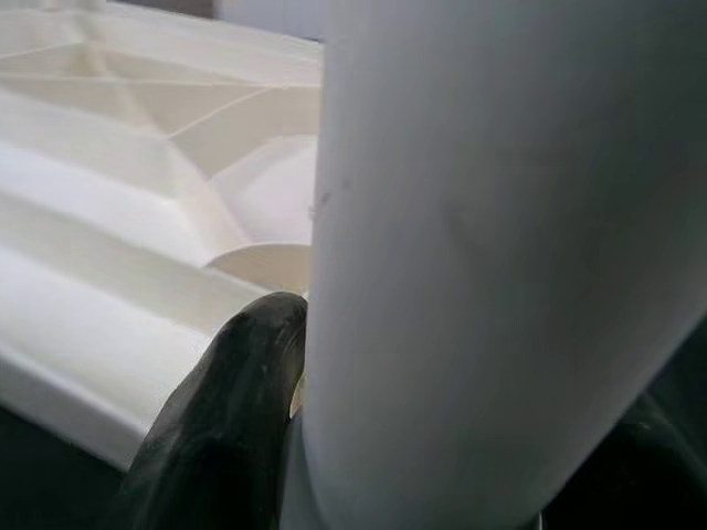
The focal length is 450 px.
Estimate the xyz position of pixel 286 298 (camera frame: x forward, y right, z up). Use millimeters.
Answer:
(81, -12, -7)

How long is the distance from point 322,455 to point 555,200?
4.6 centimetres

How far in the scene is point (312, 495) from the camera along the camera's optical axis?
6.5 cm

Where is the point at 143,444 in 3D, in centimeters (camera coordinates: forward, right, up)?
(5.9, -2.8, -2.4)

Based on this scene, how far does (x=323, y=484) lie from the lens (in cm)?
6.4

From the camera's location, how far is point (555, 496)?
61mm

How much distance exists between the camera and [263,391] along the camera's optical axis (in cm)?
6.2

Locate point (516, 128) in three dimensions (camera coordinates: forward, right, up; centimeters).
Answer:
(4.4, 1.6, 1.3)

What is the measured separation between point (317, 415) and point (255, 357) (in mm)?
12

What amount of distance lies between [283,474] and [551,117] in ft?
0.187

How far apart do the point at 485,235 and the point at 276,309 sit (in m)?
0.040

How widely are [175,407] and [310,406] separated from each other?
0.019 metres

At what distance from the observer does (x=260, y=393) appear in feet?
0.203

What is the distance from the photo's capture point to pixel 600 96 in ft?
0.137

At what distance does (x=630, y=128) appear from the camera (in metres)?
0.043

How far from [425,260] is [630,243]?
0.074 ft

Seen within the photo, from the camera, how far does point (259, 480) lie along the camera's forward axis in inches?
2.27

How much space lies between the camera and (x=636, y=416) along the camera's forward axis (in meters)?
0.060
